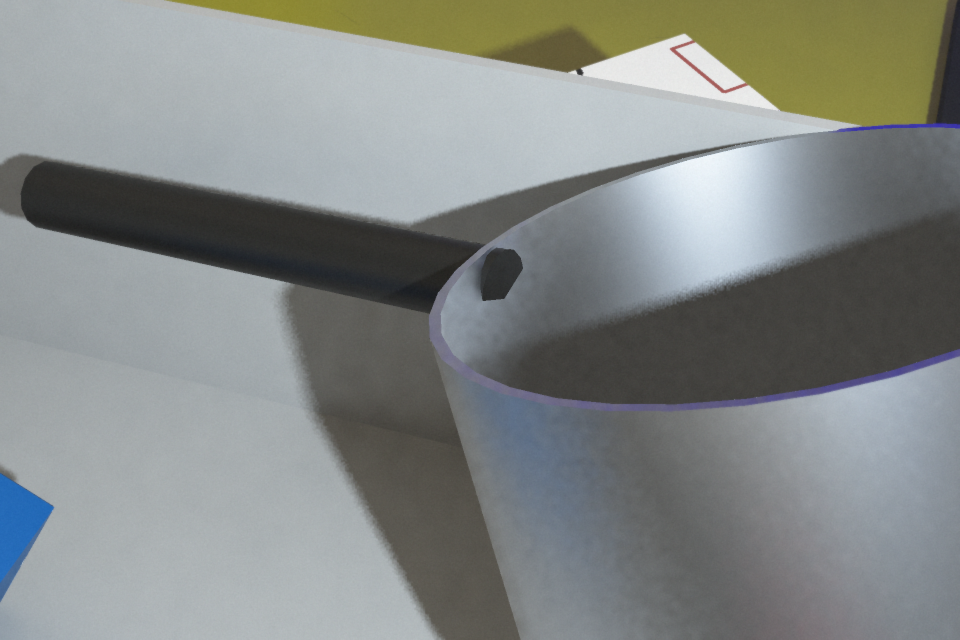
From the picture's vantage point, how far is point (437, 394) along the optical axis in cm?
60.1

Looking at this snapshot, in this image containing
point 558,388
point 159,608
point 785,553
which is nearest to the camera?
point 785,553

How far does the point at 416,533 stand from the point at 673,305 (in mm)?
144

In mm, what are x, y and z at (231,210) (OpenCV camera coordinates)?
(-73, -32, 491)

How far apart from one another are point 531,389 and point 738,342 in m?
0.072

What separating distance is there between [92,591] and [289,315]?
117mm

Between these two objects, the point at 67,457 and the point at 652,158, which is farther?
the point at 67,457

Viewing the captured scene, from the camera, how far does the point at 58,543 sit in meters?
0.583

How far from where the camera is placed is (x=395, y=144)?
0.532m

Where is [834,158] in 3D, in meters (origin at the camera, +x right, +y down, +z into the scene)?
(0.100, -0.046, 0.475)

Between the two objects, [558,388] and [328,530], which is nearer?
[558,388]

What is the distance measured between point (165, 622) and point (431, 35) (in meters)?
0.373

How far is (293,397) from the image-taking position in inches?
24.75

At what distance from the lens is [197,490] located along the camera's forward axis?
0.601 meters

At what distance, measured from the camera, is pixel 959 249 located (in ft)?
1.528

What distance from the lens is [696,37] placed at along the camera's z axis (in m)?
0.825

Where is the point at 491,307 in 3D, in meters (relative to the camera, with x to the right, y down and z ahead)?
(0.003, -0.003, 0.450)

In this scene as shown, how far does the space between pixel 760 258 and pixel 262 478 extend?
21.1cm

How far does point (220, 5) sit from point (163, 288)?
0.283 meters

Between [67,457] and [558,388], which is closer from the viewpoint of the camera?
[558,388]

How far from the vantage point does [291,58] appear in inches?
20.62

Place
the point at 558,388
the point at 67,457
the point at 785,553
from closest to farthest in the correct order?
the point at 785,553, the point at 558,388, the point at 67,457

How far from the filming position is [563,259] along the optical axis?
0.472 m
